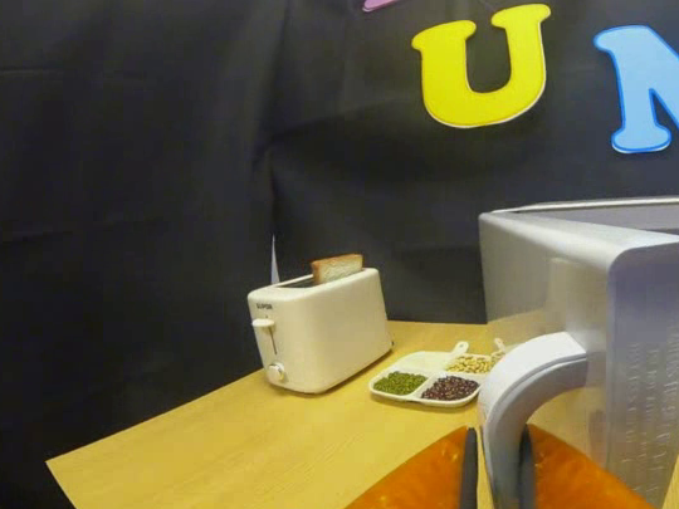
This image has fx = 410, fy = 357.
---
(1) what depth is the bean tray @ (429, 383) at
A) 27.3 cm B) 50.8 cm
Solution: B
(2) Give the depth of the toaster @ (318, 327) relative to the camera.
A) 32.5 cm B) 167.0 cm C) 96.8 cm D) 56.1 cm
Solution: D
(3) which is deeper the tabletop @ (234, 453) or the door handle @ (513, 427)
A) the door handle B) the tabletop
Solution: B
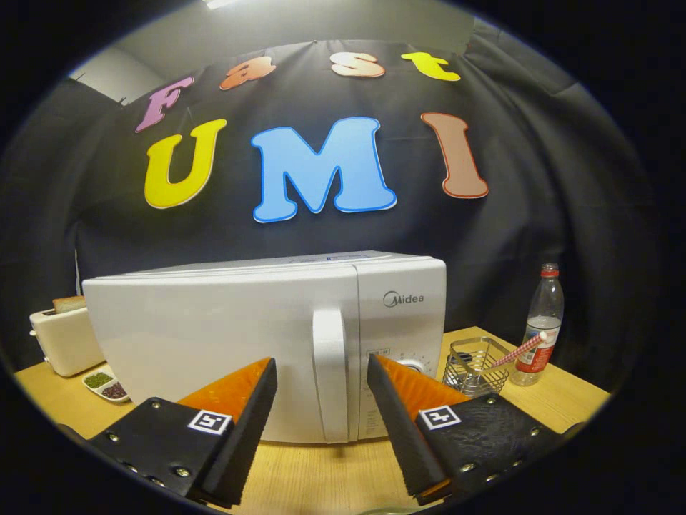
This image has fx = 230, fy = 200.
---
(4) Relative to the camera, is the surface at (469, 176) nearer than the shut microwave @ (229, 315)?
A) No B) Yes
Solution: A
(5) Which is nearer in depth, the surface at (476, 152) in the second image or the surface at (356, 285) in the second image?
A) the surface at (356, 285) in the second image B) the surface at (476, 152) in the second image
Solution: A
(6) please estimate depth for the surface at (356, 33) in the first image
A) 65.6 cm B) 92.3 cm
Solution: B
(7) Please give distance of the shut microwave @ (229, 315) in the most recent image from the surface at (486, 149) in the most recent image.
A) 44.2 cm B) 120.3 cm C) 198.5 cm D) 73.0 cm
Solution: D
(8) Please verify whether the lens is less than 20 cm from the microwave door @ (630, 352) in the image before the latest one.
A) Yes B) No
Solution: A
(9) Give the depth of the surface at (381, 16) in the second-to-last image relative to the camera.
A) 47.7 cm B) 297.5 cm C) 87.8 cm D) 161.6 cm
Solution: C
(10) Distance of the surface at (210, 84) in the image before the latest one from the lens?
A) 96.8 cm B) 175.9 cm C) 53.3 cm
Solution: A
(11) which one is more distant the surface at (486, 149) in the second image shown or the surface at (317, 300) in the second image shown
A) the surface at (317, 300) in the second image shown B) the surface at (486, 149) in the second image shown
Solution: B
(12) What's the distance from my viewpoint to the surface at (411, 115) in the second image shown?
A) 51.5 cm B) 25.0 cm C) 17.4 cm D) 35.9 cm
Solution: A
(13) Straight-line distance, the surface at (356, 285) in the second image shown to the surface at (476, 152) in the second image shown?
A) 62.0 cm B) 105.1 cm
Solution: A
